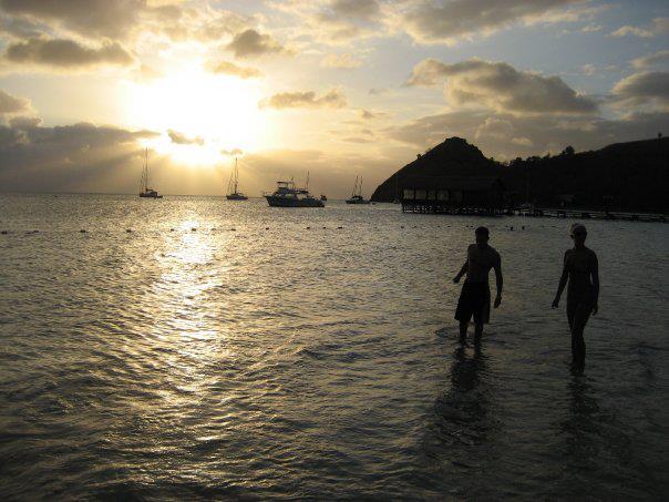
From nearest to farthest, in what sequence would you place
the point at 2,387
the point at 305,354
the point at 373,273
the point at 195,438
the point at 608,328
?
the point at 195,438 → the point at 2,387 → the point at 305,354 → the point at 608,328 → the point at 373,273

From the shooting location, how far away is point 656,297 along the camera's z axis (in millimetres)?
15594

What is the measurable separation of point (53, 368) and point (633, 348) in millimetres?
9859

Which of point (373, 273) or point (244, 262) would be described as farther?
point (244, 262)

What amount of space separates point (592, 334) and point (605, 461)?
6.16 m

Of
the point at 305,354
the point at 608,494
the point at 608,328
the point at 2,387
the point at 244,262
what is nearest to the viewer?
the point at 608,494

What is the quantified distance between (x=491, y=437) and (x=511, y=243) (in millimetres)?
33694

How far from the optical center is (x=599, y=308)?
1357 centimetres

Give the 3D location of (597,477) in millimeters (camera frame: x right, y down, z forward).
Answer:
(2427, 2084, 4781)

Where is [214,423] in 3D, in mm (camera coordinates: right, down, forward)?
(-1351, 1943, 5828)

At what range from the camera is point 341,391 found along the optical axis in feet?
22.9

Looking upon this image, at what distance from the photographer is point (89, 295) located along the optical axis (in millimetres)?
14523

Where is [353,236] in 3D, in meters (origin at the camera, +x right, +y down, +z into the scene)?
(1.65, -1.23, 44.19)

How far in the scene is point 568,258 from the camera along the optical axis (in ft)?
25.5

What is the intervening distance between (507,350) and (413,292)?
21.8ft

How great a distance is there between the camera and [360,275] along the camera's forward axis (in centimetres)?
1973

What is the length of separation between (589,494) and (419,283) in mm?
13396

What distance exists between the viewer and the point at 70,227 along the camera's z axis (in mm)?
48938

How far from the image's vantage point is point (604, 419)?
6160 mm

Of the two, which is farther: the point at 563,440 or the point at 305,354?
the point at 305,354

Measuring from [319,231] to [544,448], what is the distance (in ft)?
153

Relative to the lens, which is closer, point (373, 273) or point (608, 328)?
point (608, 328)

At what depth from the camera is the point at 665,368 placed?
830 cm
